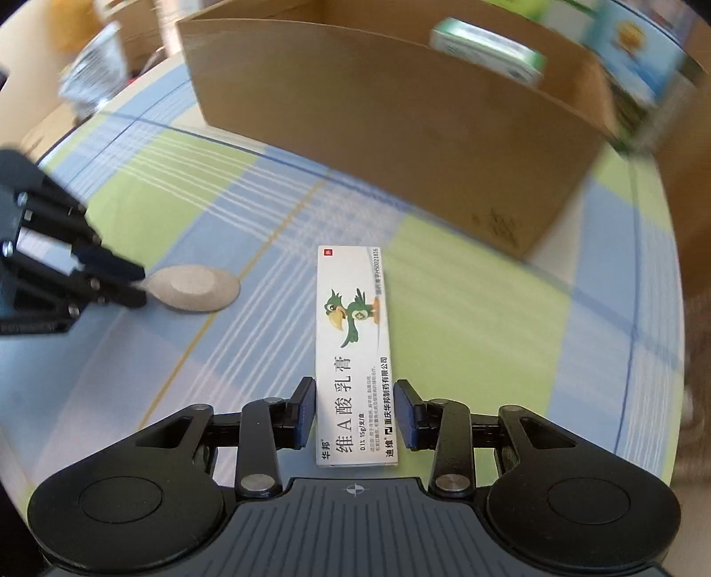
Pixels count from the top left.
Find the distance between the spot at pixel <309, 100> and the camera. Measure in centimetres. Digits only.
20.3
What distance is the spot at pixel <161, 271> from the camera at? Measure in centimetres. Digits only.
19.5
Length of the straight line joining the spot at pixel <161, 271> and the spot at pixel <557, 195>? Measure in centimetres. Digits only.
25.5
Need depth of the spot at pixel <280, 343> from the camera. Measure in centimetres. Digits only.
19.9
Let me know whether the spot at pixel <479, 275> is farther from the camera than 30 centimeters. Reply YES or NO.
NO
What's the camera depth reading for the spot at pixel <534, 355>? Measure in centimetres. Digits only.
20.2
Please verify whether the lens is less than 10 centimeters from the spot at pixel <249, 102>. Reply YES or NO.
NO
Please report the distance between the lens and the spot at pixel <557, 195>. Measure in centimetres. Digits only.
16.2
